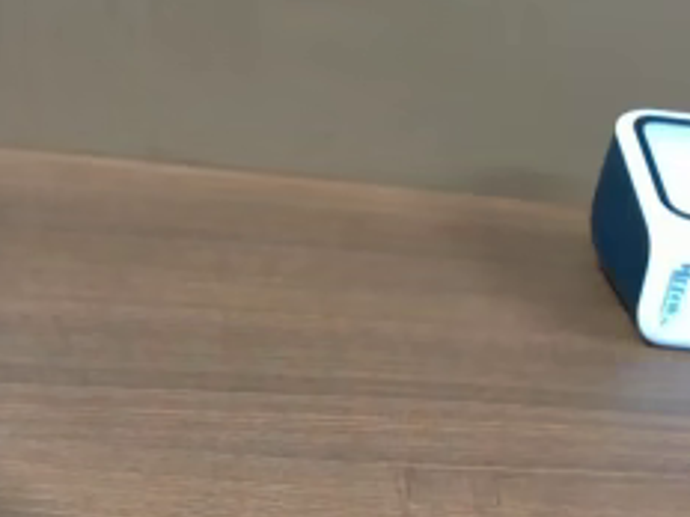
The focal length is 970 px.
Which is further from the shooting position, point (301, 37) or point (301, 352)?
point (301, 37)

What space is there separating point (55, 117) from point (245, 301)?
21.0 cm

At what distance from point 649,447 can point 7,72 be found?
425 millimetres

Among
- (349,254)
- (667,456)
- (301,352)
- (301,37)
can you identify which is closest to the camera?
(667,456)

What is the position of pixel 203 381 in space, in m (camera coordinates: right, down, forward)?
(-0.063, 0.054, 0.422)

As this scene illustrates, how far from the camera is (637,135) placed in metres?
0.54

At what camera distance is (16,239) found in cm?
50.7

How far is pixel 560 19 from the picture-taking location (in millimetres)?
597

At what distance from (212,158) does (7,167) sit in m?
0.13

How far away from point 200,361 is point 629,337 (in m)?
0.23

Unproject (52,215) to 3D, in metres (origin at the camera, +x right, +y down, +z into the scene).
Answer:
(-0.166, -0.024, 0.537)

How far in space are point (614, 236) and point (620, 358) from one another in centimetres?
8.1

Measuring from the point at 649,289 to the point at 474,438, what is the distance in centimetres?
13.9

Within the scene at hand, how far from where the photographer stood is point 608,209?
21.83 inches

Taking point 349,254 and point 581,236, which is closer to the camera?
point 349,254

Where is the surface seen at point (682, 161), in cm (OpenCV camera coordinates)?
(17.9, -5.1, 52.7)

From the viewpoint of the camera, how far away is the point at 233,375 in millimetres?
430

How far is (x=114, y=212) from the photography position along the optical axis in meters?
0.55

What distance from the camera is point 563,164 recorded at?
0.65m

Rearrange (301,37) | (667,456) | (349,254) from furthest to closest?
(301,37) > (349,254) > (667,456)

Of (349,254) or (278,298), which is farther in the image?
(349,254)

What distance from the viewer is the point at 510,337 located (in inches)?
19.44

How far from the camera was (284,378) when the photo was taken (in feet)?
1.42
